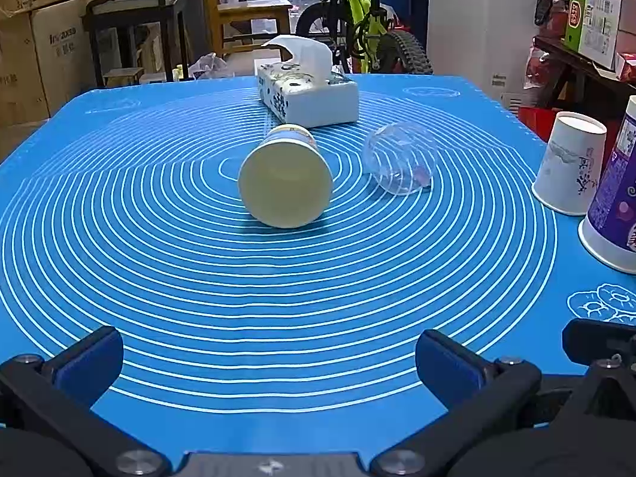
1. Which is the more faraway one, the white cup near (569, 175) or the bicycle?
A: the bicycle B: the white cup
A
2. Depth-wise, the cream paper cup near (282, 178) or the tissue box near (289, 91): which comes first?
A: the tissue box B: the cream paper cup
B
3. Determine the distance from the white cup near (569, 175) to the bicycle near (366, 40).
A: 434mm B: 894mm
B
4. For the cream paper cup near (282, 178), is its width over 130mm?
A: No B: Yes
A
5. What's the straight distance from the cream paper cup near (282, 178) over to the tissue box near (289, 91)?
A: 121mm B: 194mm
B
